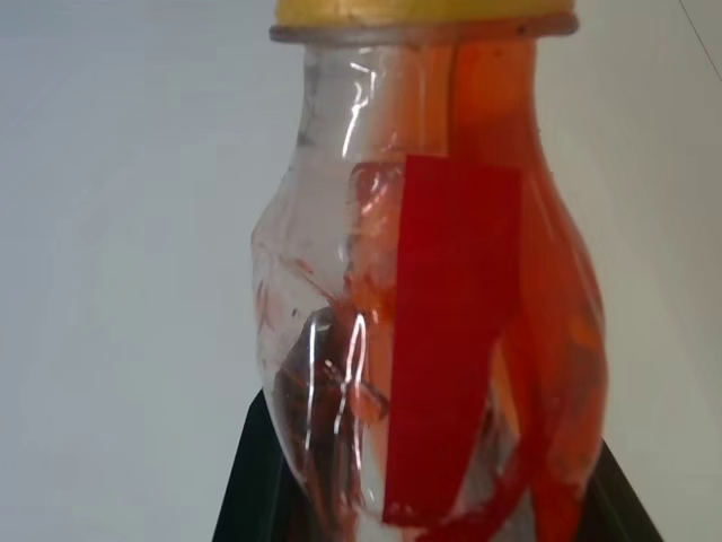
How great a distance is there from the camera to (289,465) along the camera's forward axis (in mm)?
63

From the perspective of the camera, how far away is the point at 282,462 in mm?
61

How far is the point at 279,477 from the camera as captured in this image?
0.059 metres
